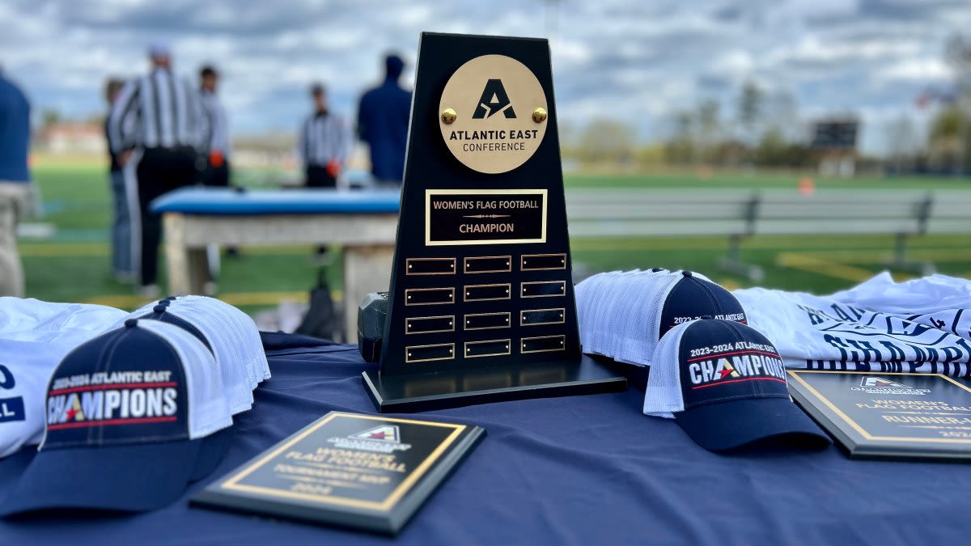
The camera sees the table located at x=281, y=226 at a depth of 444.8 centimeters.
